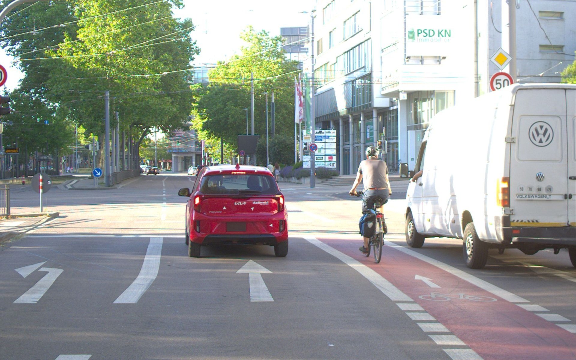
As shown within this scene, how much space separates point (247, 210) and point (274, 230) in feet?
1.74

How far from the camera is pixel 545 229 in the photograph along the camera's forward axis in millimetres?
13644

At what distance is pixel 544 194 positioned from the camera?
13693mm

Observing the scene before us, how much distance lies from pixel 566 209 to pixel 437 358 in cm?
614

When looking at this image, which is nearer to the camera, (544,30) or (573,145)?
(573,145)

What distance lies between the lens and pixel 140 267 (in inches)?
598

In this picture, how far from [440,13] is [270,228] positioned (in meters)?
64.4

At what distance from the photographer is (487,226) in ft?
47.8

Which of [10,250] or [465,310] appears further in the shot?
[10,250]

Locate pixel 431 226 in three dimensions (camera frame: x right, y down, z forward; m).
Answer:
(2.56, 0.88, 18.12)

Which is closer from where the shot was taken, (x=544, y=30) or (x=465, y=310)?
(x=465, y=310)

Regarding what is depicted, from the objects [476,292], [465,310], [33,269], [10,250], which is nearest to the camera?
[465,310]

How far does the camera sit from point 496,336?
9.03m

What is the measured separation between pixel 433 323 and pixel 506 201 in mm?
4122

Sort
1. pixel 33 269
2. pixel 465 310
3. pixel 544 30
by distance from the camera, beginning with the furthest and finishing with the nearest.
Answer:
pixel 544 30 > pixel 33 269 > pixel 465 310

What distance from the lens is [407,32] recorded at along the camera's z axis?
254 ft

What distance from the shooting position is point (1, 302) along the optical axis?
36.3ft

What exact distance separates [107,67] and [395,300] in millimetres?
64262

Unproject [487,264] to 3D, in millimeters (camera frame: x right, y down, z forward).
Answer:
(2923, 1275, 14923)

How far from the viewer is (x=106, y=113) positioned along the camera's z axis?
74.5 meters

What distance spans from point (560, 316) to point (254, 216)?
6531mm

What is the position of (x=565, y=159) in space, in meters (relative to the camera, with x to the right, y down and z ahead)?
(3.74, -0.22, 13.76)

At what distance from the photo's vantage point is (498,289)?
12910 millimetres
